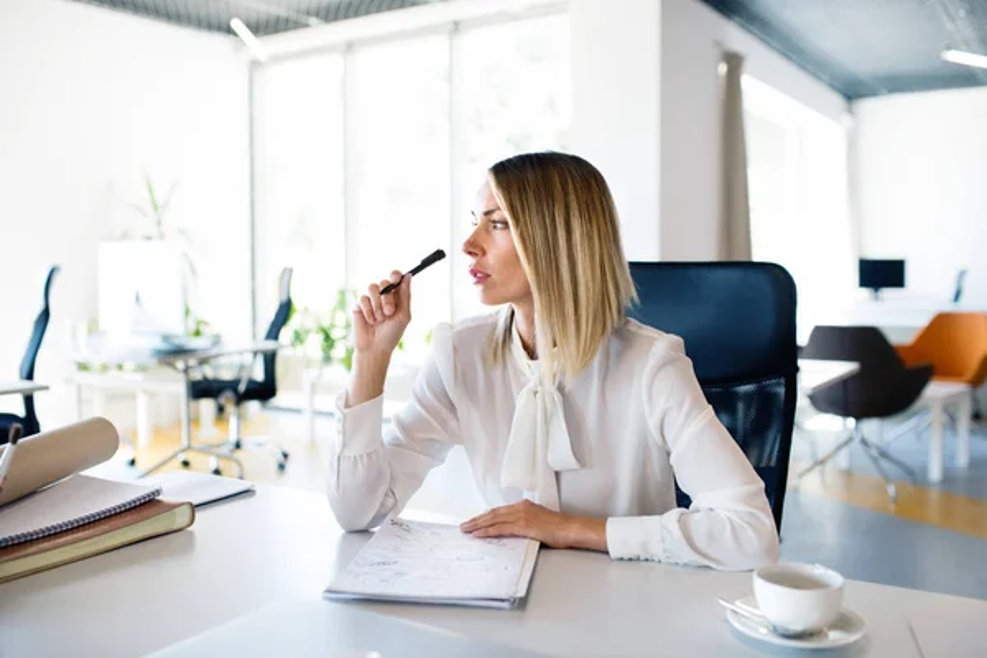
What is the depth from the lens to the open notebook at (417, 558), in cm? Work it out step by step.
Opposite edges: (338, 571), (531, 581)
Actual size across the line of sight ≈ 22.4 cm
Apparent size = √((531 − 338)² + (581 − 571)²) = 193 px
Focal length ≈ 860 px
Depth = focal length × actual size ÷ apparent size = 860 × 22.4 ÷ 193 = 99.8 cm
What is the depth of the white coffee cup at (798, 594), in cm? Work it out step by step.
Opposite edges: (753, 596), (843, 596)
Actual size across the line of sight ≈ 8.5 cm
Apparent size = 843 − 753 = 90 px
Depth = focal length × actual size ÷ apparent size = 860 × 8.5 ÷ 90 = 81.2 cm
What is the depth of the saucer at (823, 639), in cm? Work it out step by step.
Opposite edges: (726, 616), (864, 634)
Actual size across the line of sight ≈ 13.5 cm
Apparent size = √((864 − 726)² + (634 − 616)²) = 139 px
Depth = focal length × actual size ÷ apparent size = 860 × 13.5 ÷ 139 = 83.5 cm
